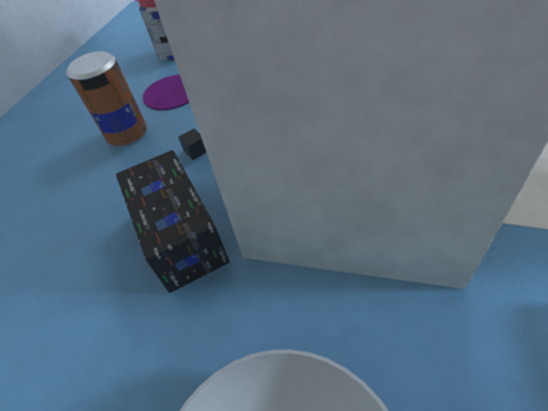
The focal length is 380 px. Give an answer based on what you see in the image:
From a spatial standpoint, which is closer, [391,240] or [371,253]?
[391,240]

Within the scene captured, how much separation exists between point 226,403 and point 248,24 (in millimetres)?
279

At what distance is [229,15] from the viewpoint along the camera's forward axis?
209 millimetres

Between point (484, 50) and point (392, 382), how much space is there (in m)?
0.26

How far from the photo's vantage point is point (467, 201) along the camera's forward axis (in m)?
0.28

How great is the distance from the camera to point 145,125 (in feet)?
1.92

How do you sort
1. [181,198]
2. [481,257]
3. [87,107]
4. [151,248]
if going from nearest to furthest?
[481,257], [151,248], [181,198], [87,107]

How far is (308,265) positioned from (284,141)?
170mm

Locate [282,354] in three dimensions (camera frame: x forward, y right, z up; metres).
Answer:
(0.302, 0.007, -0.119)

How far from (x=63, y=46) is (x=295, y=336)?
0.77 meters

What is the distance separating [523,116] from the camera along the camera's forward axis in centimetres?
21.5

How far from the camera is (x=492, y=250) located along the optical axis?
0.39 metres

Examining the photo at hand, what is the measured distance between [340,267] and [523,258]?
0.600 feet

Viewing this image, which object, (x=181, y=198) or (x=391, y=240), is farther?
(x=181, y=198)

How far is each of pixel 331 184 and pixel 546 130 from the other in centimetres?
13.9

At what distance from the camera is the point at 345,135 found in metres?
0.25

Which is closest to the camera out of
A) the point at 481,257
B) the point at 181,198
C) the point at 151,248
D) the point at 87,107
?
the point at 481,257

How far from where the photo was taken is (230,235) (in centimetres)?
44.1

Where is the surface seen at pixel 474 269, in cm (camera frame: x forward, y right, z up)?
(33.6, 17.9, -5.7)

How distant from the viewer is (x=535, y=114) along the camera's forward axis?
212 millimetres

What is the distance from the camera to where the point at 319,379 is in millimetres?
303

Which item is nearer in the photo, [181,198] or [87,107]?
[181,198]

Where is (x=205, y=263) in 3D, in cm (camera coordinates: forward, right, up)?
(39.6, -7.2, -6.1)
